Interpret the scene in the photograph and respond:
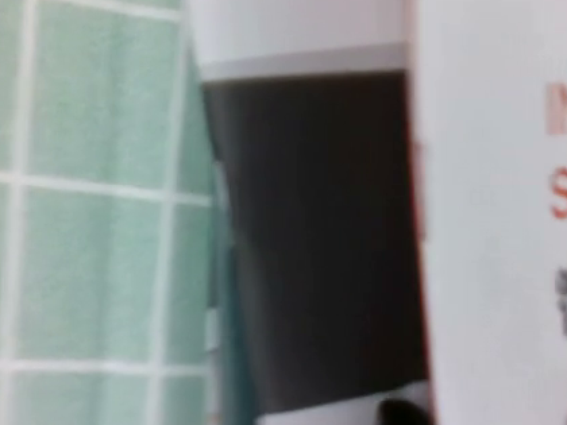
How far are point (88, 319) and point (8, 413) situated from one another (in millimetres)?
29

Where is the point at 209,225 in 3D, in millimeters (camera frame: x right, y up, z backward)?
(-19, -3, -210)

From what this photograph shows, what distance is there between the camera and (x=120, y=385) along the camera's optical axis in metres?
0.203

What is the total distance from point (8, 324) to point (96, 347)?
0.022m

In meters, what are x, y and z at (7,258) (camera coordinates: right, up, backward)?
(-0.066, -0.011, -0.192)

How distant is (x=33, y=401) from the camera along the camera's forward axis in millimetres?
196

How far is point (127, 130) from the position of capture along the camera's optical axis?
20.1cm

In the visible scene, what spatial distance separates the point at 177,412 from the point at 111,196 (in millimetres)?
58

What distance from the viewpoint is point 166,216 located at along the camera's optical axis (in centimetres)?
20.6

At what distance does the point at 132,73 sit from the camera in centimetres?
20.1

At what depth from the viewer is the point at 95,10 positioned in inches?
7.80

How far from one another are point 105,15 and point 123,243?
0.183 ft

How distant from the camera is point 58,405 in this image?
198 millimetres

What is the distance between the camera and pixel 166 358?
20.7cm

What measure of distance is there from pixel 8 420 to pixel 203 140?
84 mm

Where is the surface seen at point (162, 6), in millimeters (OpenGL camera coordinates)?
(-30, 51, -204)

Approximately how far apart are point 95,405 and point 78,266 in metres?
0.035

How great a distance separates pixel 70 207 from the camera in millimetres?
197
